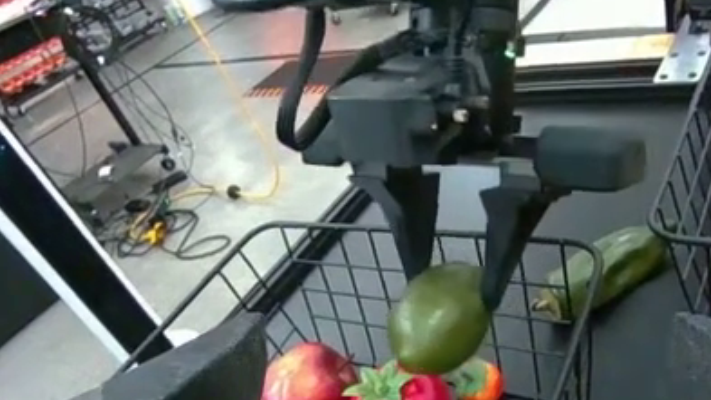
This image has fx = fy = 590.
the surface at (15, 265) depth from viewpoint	2645 mm
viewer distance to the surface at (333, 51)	4070 mm
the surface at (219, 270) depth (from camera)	466 mm
